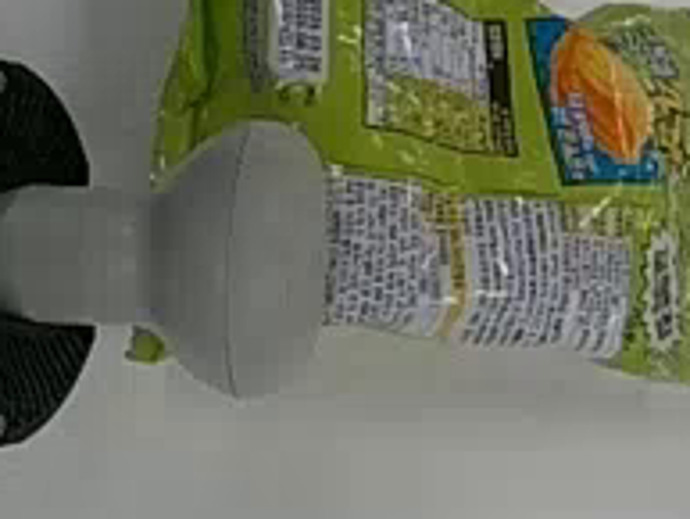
In this picture, how far from the camera is pixel (x=434, y=109) in cm? ~27.3 centimetres.
what depth is pixel (x=530, y=62) at
(in cm) ~29.7 centimetres.
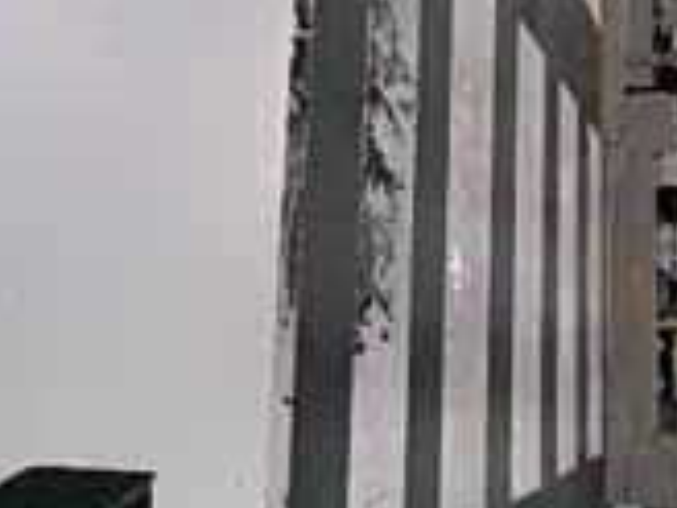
In this picture, how far from the camera is pixel (x=328, y=262) in cm? ~235.3 centimetres.
what depth is pixel (x=76, y=204) at
(in cm) ~43.8 centimetres.
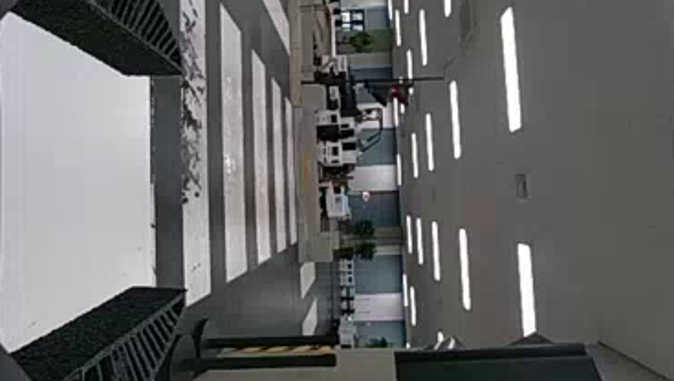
In this picture, how far from the camera is pixel (x=497, y=187) in cm? ~473.2 centimetres.
what depth is pixel (x=315, y=358) at
(in cm) ~217.9 centimetres.
